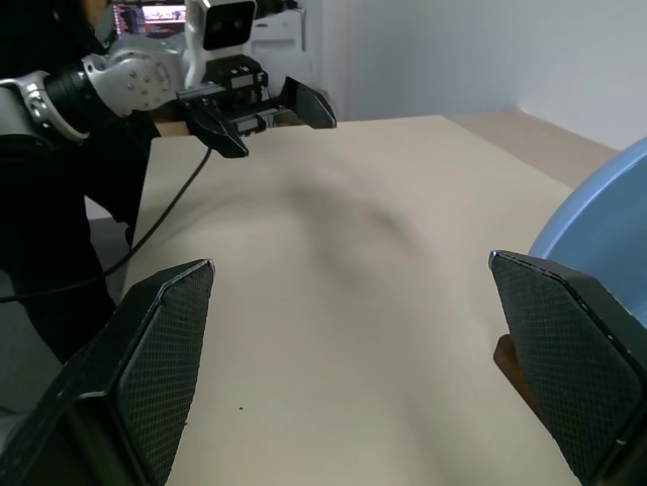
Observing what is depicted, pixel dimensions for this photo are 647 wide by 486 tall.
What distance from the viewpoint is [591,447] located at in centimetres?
6.6

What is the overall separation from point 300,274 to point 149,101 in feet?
0.72

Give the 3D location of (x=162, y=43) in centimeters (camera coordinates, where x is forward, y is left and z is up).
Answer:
(37.3, 14.6, 18.9)

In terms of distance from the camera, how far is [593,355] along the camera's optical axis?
6.5cm

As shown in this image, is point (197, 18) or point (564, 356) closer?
point (564, 356)

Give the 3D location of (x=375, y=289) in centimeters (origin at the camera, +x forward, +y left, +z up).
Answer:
(36.9, -5.4, -4.2)

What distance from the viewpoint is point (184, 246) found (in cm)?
42.9

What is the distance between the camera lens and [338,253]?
0.41 meters

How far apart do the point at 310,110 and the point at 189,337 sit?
29.2cm

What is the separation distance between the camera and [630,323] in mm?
64

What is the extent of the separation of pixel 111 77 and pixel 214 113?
0.12 meters

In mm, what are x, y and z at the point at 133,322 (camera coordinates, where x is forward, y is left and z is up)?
(66, 31, -13)

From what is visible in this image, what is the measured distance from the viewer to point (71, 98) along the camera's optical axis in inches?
14.23

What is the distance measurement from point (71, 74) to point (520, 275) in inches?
16.25

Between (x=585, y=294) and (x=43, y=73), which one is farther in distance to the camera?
(x=43, y=73)

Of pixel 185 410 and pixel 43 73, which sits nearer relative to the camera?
pixel 185 410

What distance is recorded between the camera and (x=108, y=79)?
14.02 inches

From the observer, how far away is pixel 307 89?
1.110ft

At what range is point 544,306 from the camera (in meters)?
0.08

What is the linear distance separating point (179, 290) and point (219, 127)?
25.2 centimetres

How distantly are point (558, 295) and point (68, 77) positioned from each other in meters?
0.42
